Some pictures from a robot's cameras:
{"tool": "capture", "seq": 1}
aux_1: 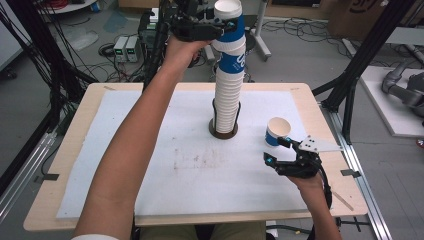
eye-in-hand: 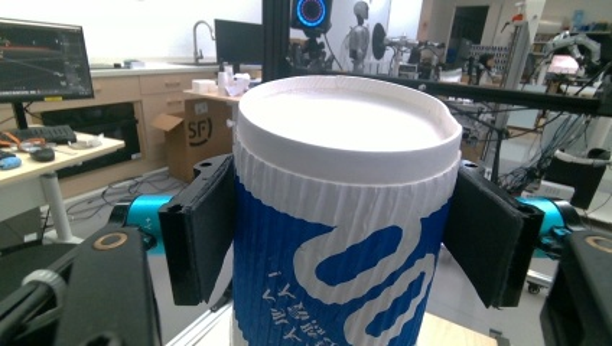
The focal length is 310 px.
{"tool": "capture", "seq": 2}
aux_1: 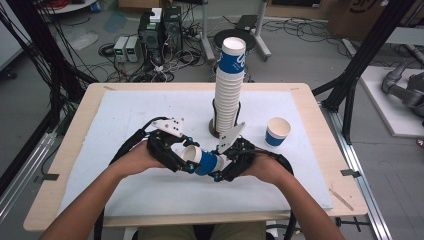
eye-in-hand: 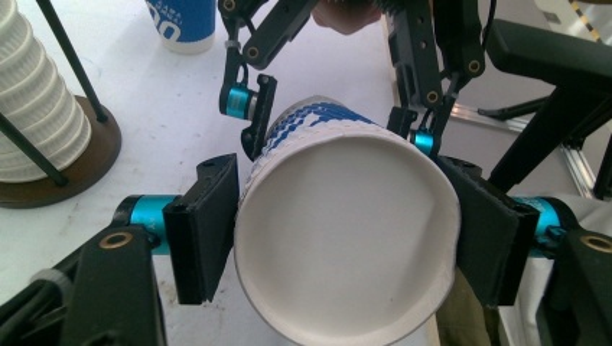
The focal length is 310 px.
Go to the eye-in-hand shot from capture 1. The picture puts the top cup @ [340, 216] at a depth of 0.06m.
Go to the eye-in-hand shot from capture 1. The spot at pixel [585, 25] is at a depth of 4.40m.
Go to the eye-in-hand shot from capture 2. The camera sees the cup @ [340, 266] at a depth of 0.09m.
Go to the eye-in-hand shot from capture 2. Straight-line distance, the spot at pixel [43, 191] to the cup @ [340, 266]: 0.24m.
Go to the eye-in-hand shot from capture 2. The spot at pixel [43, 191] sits 0.22m from the camera.
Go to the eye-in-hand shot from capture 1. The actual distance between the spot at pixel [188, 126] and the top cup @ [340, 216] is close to 2.44m.
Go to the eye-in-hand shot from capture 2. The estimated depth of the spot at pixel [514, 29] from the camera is 0.36m.
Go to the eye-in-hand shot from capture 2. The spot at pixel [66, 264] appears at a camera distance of 0.07m.
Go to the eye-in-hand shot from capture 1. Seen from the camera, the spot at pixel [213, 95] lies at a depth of 2.04m.
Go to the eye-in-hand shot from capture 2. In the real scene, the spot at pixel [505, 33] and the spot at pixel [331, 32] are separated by 0.20m, point to point.
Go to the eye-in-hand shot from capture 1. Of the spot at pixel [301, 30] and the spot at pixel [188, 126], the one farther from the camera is the spot at pixel [188, 126].
